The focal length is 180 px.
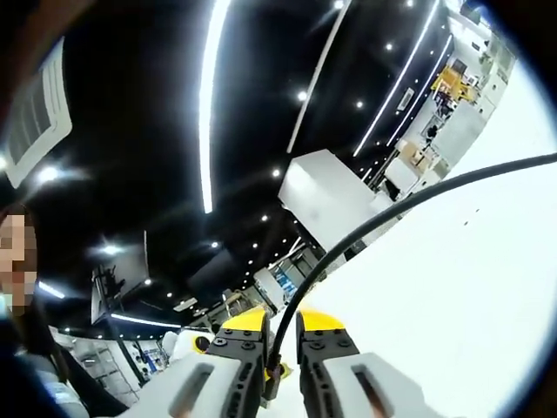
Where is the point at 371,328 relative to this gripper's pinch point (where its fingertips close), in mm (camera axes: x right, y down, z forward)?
(134, 119, 109)

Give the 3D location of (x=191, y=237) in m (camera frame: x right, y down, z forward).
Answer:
(-1.803, 0.317, 3.384)

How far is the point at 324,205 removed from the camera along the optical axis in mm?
2976

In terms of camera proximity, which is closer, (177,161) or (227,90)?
(227,90)

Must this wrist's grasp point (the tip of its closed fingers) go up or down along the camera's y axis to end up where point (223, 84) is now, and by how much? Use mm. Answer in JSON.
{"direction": "up", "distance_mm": 1651}

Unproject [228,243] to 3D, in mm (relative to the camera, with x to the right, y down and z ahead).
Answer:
(-1294, 532, 4332)

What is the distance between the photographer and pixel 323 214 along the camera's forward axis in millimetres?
3071

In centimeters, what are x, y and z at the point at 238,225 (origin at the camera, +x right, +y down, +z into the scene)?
(-97.3, 10.2, 411.6)

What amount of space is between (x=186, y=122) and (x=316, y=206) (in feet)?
7.871

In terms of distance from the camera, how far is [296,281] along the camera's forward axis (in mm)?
4828

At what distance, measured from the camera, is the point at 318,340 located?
2.86 inches

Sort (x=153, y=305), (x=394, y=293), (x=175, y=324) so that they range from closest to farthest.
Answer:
(x=394, y=293) → (x=153, y=305) → (x=175, y=324)

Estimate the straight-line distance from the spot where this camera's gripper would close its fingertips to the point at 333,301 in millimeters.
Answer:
551

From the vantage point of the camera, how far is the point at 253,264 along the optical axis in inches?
199.16

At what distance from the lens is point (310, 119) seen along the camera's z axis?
3.019 meters

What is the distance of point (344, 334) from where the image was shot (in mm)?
75

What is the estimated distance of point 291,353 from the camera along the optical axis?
373mm

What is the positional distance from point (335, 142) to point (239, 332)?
4.587 m

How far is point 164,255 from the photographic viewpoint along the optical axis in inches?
124.82

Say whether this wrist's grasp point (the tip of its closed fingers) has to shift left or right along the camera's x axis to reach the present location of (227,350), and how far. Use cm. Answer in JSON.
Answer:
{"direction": "left", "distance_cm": 3.6}

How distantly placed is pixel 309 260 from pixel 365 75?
15.552 feet

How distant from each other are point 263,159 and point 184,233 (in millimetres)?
2030

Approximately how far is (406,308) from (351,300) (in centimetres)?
27.2

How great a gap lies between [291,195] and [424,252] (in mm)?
3222

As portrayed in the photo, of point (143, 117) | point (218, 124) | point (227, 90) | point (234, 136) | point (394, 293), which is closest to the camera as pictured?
point (394, 293)

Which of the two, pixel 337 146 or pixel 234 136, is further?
pixel 337 146
